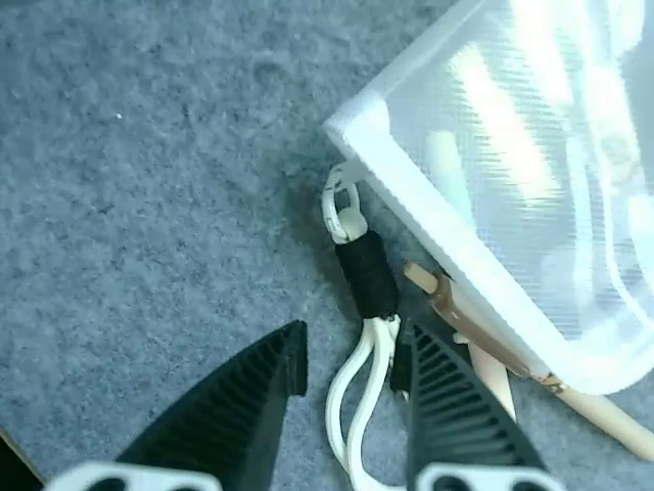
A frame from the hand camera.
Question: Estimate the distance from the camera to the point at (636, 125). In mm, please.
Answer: 173

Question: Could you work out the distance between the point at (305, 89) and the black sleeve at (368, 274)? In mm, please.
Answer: 70

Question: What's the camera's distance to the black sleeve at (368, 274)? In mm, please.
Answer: 165

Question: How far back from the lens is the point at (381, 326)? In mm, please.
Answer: 171

